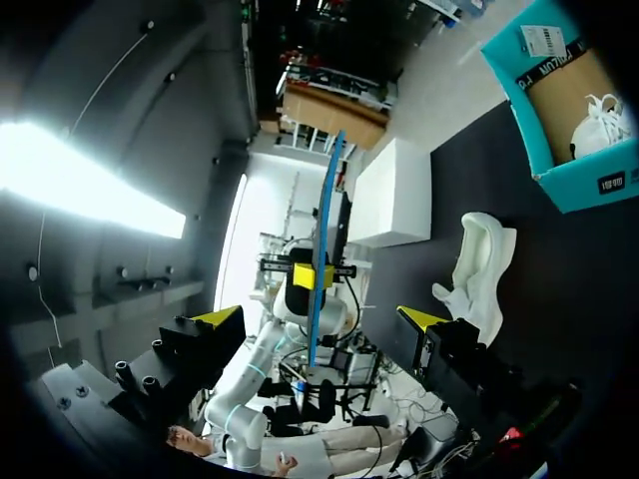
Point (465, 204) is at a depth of 0.43 m.
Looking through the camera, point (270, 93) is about 4.45 m away.
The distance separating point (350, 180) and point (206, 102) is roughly 3.65 m.
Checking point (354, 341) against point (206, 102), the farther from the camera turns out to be point (206, 102).
